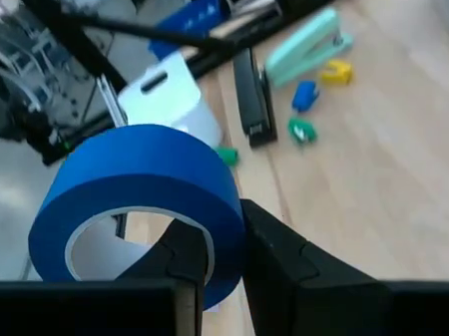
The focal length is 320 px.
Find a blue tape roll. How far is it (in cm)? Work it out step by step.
Pixel: (143, 168)
Edge pixels: (48, 194), (243, 226)
Apparent size = √((243 − 48)² + (226 − 194)²) = 198 px
Physical size ≈ 5.1 cm
Depth = focal length × physical size ÷ apparent size = 320 × 5.1 ÷ 198 = 8.2 cm
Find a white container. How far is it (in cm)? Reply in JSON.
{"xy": [161, 100], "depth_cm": 53.8}
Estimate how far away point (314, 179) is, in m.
0.34
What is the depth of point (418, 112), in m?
0.32
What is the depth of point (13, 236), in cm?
252.0
